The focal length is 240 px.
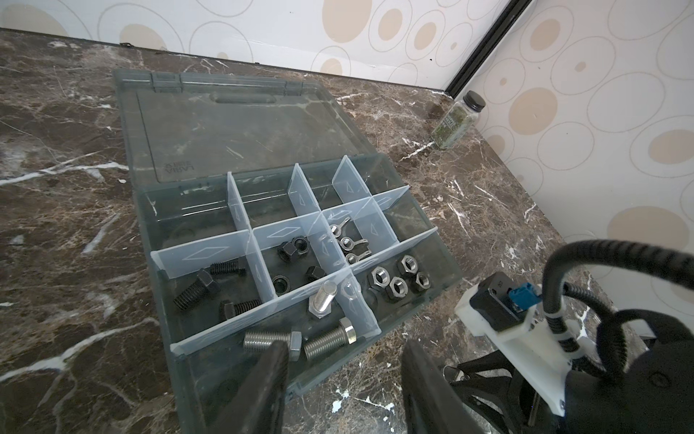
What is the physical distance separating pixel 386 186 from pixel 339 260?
17.0 cm

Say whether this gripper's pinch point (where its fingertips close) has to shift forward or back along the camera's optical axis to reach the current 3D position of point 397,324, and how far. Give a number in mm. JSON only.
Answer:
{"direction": "forward", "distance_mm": 142}

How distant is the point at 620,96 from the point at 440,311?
581 mm

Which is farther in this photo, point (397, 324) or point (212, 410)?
point (397, 324)

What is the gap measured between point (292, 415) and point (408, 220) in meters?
0.250

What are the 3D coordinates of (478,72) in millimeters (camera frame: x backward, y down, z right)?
(-708, -392, 391)

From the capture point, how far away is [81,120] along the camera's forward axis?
0.873ft

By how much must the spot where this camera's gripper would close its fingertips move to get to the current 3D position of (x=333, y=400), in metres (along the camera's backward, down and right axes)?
(-0.133, 0.109, -0.010)

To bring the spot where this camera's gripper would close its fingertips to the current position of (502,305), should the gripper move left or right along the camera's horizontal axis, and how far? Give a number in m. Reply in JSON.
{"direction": "right", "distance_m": 0.120}

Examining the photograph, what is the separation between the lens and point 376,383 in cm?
24.7

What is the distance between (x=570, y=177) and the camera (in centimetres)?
57.6

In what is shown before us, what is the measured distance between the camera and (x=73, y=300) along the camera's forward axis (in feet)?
0.635

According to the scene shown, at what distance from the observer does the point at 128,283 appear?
212mm

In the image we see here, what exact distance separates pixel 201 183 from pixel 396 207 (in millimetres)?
251

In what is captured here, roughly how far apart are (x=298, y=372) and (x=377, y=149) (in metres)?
0.350

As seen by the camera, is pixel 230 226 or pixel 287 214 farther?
pixel 287 214

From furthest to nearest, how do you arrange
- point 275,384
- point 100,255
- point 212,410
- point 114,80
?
point 114,80
point 100,255
point 212,410
point 275,384

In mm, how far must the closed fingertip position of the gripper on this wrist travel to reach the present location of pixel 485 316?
152

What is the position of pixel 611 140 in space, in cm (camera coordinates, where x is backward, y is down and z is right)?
(-51.3, -15.1, 56.4)

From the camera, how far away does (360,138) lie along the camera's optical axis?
0.440 meters

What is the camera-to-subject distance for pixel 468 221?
44.2 centimetres

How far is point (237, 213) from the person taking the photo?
244 mm

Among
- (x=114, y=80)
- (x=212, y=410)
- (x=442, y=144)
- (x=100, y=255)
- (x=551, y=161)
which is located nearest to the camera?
(x=212, y=410)

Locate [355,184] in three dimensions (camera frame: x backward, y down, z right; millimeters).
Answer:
(-312, -38, 14)

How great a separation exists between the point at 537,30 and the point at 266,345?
0.835 metres

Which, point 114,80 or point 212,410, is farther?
point 114,80

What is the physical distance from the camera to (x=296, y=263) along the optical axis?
0.906ft
